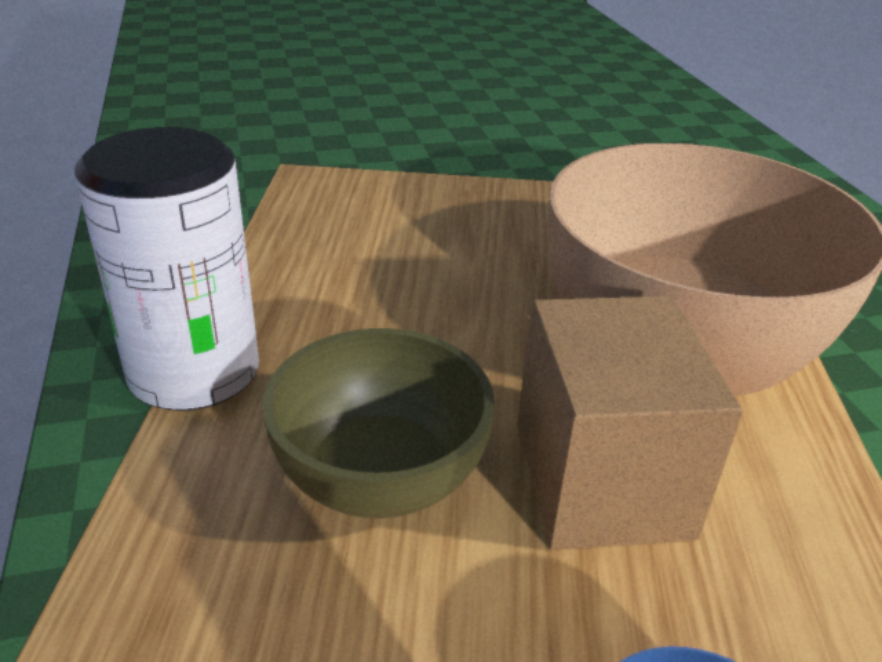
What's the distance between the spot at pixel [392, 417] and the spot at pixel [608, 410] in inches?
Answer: ~5.0 inches
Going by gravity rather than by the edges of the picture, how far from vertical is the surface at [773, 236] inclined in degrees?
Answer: ~17 deg
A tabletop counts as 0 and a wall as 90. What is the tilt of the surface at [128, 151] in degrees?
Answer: ~0 deg
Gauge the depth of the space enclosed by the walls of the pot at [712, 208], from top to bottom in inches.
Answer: ~2.7 inches
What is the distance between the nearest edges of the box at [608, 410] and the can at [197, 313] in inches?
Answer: ~5.3 inches
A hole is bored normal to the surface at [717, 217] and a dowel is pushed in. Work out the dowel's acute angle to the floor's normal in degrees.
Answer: ~73 deg
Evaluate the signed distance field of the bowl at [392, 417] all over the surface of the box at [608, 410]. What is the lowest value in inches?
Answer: ~0.8 inches
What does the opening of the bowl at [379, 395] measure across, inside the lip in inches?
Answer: ~3.5 inches
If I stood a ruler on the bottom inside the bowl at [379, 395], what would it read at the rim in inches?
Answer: ~1.5 inches
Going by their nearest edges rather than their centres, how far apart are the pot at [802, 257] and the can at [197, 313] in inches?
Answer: ~6.2 inches
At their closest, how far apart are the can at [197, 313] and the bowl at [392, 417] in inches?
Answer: ~1.5 inches
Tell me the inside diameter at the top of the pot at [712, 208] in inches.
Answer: ~6.6 inches
